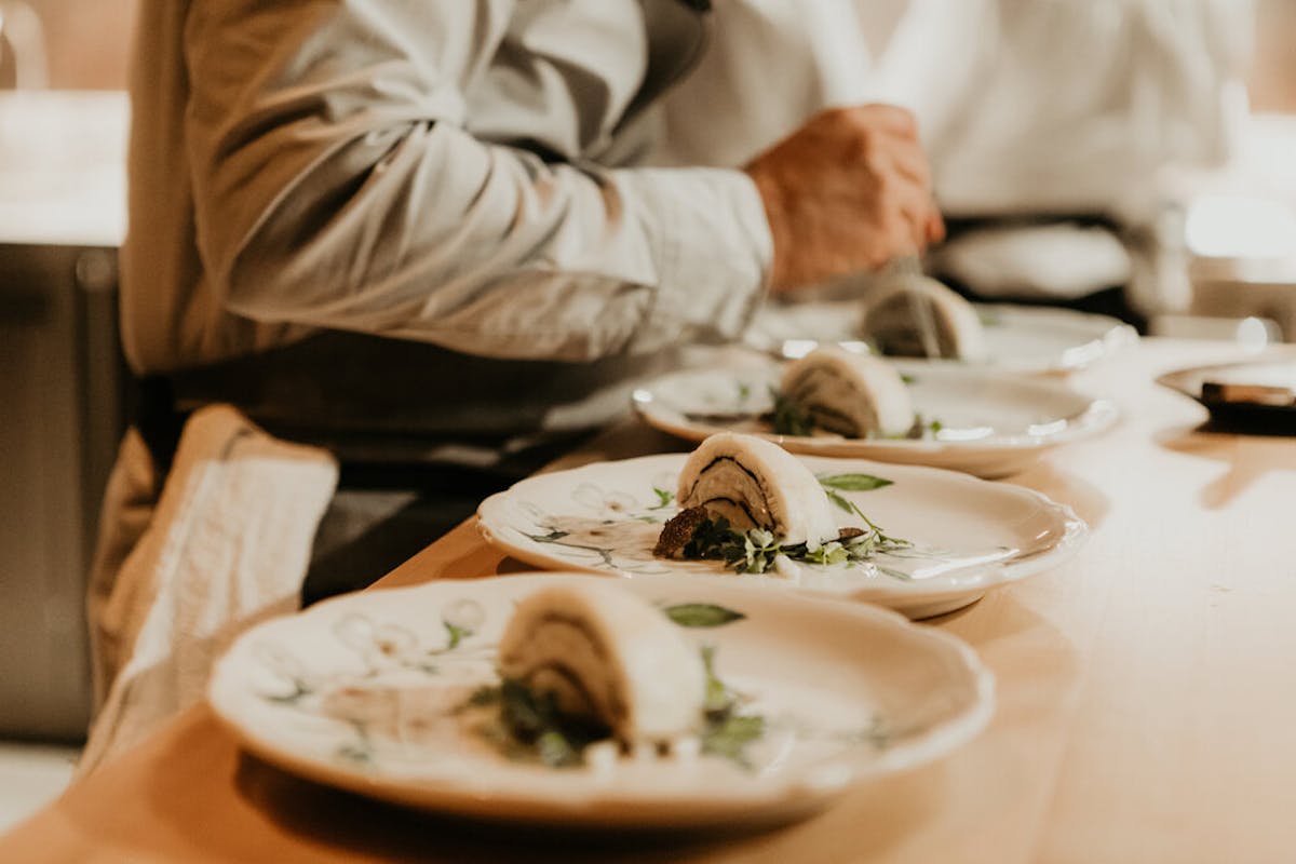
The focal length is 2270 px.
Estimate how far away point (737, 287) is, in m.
1.459
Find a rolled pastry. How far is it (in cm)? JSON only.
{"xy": [608, 662], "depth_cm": 73.6}
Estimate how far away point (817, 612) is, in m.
0.843
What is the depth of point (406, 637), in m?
0.835
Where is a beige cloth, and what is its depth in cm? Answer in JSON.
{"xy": [193, 564], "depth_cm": 133.6}
